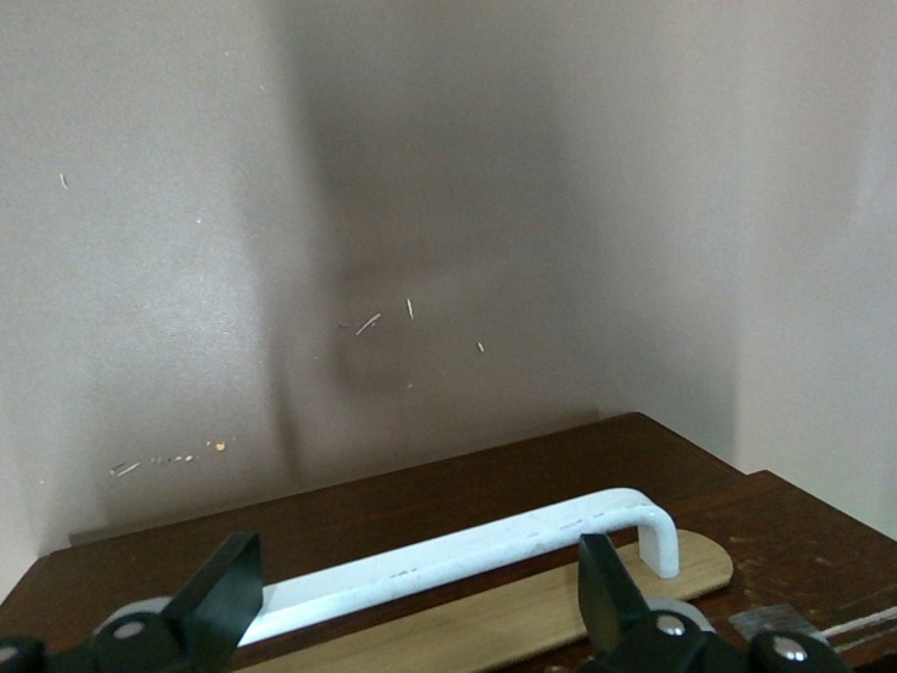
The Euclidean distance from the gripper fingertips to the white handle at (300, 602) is 0.04 metres.
